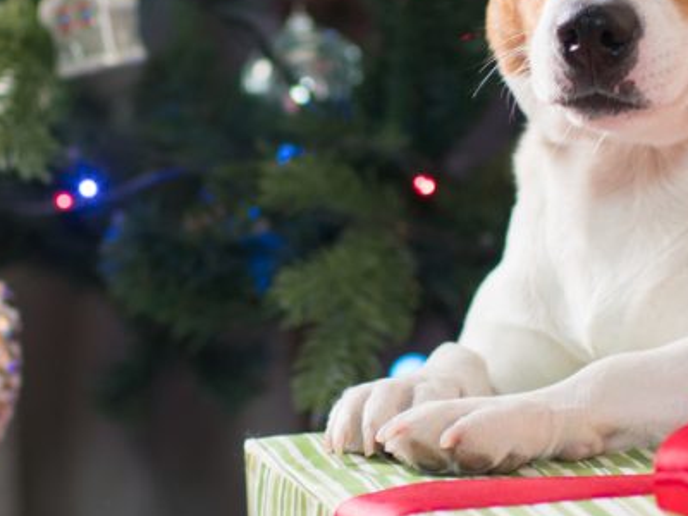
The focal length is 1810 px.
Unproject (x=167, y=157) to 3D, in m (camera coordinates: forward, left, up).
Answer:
(1.42, 0.14, 0.08)

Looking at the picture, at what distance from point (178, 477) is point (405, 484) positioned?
130 cm

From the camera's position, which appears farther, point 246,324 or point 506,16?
point 246,324

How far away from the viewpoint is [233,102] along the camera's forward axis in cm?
149

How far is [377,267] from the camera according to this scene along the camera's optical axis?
1.18 meters

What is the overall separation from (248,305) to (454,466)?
60 centimetres

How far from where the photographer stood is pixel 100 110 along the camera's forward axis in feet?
5.07

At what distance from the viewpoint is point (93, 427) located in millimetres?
2045

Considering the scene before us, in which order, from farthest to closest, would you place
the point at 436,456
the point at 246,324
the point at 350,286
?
the point at 246,324 → the point at 350,286 → the point at 436,456

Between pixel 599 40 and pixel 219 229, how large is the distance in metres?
0.58

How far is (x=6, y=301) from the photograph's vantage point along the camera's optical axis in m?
1.33

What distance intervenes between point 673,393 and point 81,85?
2.66ft

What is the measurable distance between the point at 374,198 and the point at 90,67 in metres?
0.21

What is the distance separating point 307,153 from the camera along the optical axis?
1249 millimetres

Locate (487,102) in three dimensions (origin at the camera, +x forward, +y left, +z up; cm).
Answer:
(155, -12, 13)

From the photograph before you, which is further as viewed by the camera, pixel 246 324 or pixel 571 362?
pixel 246 324

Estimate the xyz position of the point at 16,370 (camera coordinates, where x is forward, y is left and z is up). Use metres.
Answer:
(1.29, 0.23, -0.08)

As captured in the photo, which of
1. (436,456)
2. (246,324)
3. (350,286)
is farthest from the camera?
(246,324)

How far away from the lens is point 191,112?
1.46m

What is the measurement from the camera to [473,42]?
131 cm

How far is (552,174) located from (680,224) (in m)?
0.08

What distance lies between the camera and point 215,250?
4.64 feet
